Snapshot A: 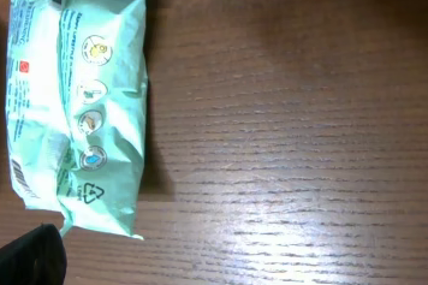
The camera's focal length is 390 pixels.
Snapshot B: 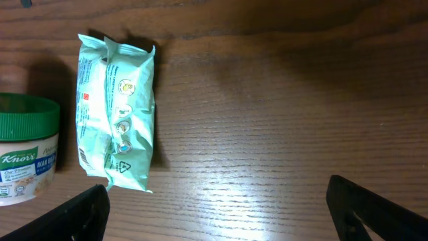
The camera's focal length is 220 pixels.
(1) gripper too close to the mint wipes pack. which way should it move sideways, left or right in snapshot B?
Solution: right
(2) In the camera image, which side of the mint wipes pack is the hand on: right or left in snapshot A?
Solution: right
